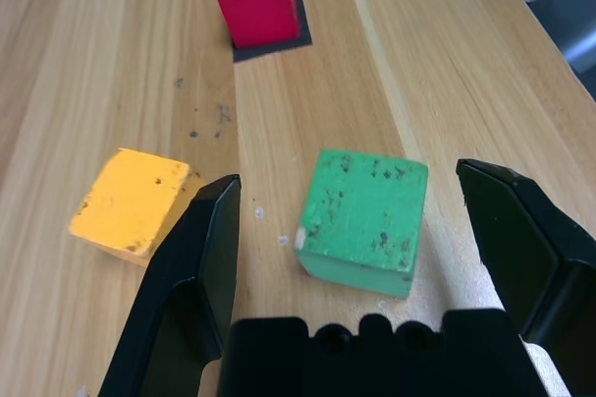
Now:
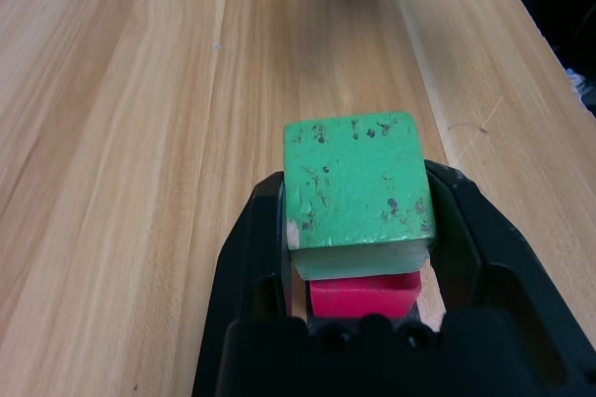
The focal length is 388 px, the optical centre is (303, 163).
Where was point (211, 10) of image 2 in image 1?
out of view
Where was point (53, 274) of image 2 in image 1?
[55, 67]
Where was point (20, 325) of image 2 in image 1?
[37, 95]
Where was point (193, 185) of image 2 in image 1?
[150, 1]
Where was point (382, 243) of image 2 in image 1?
moved
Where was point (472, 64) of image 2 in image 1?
out of view
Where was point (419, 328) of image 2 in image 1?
on the gripper
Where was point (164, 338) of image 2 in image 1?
[135, 81]
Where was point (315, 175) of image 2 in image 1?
moved
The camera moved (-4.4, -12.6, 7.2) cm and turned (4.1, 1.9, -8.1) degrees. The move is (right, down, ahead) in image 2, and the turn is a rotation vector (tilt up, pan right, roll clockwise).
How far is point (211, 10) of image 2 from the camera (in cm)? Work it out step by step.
Match in image 1: out of view, so can't triangulate
Estimated depth ≈ 30.8 cm
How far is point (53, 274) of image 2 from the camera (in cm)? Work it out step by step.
Match in image 1: (55, 67)
Lens distortion: small
Without the rotation = (55, 67) rotated by (-4.1, -1.9, 8.1) degrees = (56, 59)
Parallax in y = 59 − 274 = -215 px
Pixels from centre = 59 − 163 = -104 px
Depth = (focal length × move down − pixels from centre × move ahead) / parallax = (388 × (-12.6) − (-104) × 7.2) / (-215) = (-4888.8 − (-748.8)) / (-215) = -4140 / (-215) = 19.3 cm
